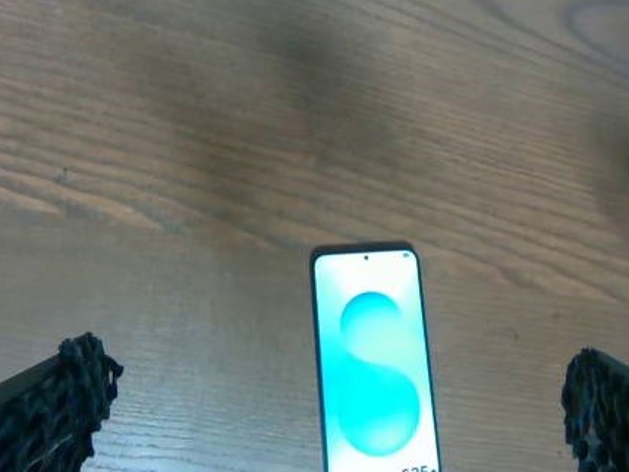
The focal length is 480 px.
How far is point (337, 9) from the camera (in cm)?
37.0
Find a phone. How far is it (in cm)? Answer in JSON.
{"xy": [371, 337], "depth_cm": 31.2}
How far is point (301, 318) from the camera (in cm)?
31.3
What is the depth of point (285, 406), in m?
0.299
